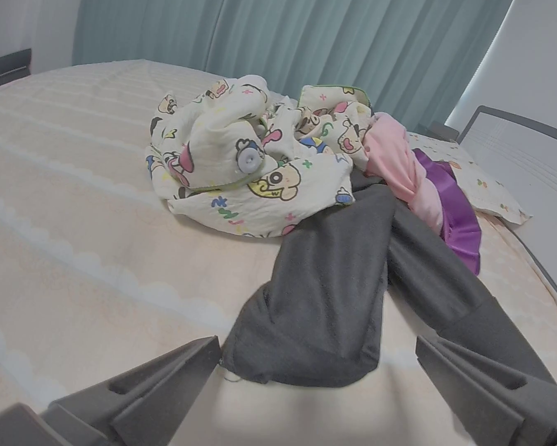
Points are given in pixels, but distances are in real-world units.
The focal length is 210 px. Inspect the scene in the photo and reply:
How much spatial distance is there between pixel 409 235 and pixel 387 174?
88mm

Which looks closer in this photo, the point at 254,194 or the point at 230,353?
the point at 230,353

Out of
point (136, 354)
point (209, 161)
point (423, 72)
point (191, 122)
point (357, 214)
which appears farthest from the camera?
point (423, 72)

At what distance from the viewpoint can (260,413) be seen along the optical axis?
0.269 feet

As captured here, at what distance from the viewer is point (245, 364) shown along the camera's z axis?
0.09m

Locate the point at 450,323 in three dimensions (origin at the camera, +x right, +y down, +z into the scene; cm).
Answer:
(11.5, 6.9, 10.8)

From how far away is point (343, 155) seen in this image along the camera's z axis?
0.19 meters

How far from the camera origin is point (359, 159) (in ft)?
0.71

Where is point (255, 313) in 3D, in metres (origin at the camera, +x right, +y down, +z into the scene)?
(-0.013, 0.049, 0.113)

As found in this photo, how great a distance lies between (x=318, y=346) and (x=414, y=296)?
88mm

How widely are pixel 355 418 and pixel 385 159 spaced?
233 mm

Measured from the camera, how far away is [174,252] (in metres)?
0.14

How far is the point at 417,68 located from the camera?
103.0cm

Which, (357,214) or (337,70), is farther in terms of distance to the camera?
(337,70)

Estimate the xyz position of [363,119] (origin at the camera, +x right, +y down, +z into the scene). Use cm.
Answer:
(9.7, -12.5, 22.9)

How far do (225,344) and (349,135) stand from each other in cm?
21.3

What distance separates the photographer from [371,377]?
10.4 cm

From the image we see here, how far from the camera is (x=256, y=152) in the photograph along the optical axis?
0.14 m

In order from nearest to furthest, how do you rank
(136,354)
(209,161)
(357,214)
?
(136,354) → (209,161) → (357,214)

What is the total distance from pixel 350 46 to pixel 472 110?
844 mm

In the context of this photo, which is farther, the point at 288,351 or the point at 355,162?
the point at 355,162

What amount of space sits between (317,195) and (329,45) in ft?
4.80

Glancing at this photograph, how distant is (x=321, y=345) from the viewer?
0.335 ft
